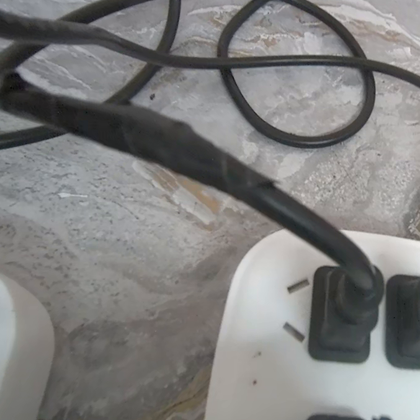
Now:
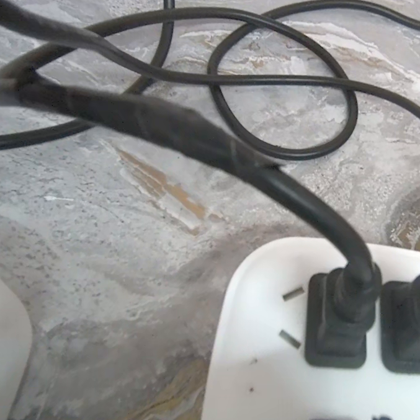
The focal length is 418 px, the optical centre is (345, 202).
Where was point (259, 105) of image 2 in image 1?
[271, 88]
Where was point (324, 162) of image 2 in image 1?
[340, 149]
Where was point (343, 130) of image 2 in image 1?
[359, 114]
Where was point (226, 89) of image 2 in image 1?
[237, 72]
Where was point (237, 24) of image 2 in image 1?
out of view
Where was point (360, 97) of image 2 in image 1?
[377, 76]
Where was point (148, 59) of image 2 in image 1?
[155, 42]
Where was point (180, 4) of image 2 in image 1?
out of view
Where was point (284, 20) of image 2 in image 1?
out of view
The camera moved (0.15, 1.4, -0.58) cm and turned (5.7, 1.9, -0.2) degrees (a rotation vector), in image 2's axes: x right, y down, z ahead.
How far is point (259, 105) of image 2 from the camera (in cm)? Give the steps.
Same point in image 1: (271, 88)
Lens distortion: small, but non-square pixels can throw off triangulation
Depth ≈ 20.5 cm
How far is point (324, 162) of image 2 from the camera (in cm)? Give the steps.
Same point in image 1: (340, 149)
Lens distortion: small
Without the rotation = (340, 149) rotated by (-5.7, -1.9, 0.2) degrees = (326, 191)
Parallax in y = 191 - 162 = 29 px
Pixels from centre = 191 - 202 = -11 px
Depth = (focal length · move down - pixels from centre · move ahead) / parallax = (418 · 1.4 - (-11) · (-0.58)) / 29 = (585.2 - 6.38) / 29 = 578.82 / 29 = 20.0 cm
